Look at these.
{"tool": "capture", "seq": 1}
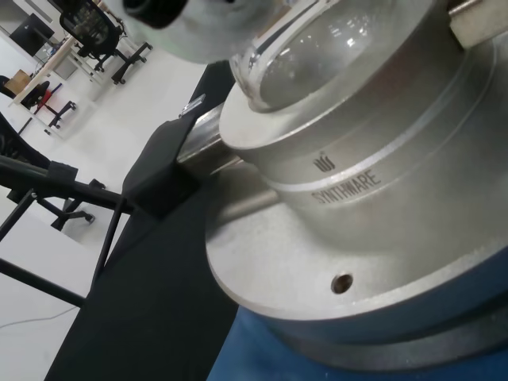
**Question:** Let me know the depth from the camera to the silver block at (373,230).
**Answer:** 0.12m

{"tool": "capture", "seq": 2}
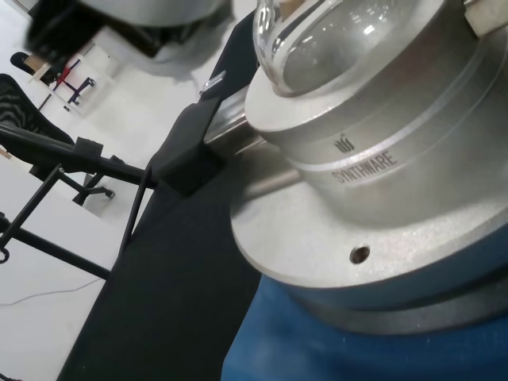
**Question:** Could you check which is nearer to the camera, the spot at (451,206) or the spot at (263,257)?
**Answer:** the spot at (451,206)

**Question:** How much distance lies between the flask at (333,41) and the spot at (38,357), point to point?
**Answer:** 1.92m

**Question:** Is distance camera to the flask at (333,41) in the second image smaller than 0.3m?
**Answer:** yes

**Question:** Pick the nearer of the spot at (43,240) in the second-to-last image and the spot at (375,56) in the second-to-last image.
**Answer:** the spot at (375,56) in the second-to-last image

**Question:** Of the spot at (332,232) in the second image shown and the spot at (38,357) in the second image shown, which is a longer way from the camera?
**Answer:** the spot at (38,357) in the second image shown

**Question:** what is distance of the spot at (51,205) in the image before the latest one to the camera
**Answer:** 2.91m

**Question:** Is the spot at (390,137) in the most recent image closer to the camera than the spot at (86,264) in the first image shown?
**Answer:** yes

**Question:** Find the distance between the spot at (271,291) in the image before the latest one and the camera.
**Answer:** 0.13m

